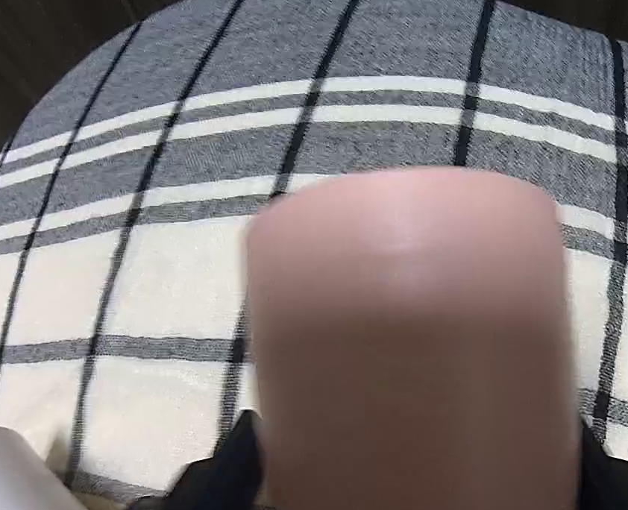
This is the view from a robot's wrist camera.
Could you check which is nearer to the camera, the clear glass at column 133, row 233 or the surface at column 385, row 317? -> I can't tell, because I don't see any clear glass.
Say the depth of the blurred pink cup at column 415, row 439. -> 7 cm
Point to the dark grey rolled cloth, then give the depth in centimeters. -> I can't see the dark grey rolled cloth here.
